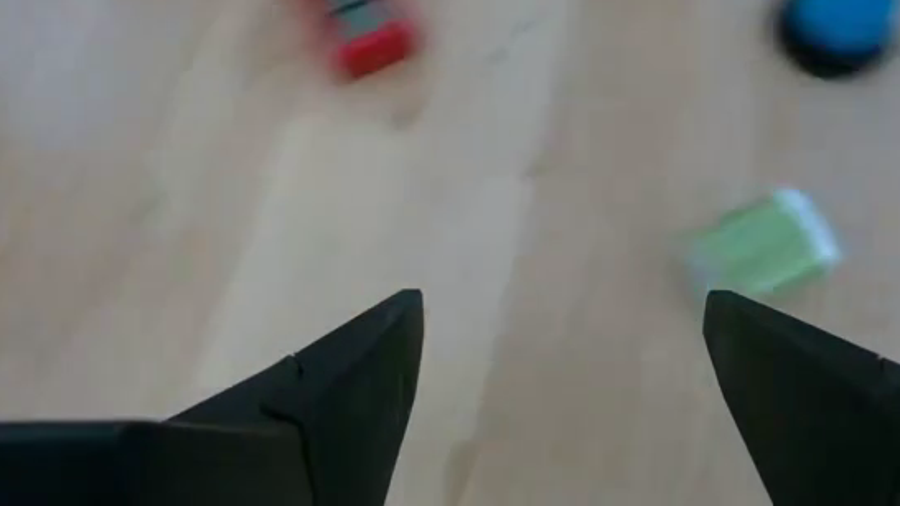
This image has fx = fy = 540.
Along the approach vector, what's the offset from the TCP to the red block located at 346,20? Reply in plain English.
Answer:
The axial distance from the jaws to the red block located at 346,20 is 11.4 cm.
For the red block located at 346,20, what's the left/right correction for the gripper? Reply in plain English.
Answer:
The left-right offset of the red block located at 346,20 with respect to the end effector is 7.3 cm to the left.
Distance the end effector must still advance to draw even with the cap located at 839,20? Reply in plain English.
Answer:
For the fingertips to be even with the cap located at 839,20, the arm must advance 10.7 cm.
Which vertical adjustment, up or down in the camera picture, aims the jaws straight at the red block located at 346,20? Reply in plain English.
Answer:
For pointing at the red block located at 346,20, the required shift in the wrist image is up.
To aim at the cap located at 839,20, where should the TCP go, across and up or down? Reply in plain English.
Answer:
The in-plane displacement between the gripper axis and the cap located at 839,20 amounts to 10.7 cm to the right and 5.6 cm up.
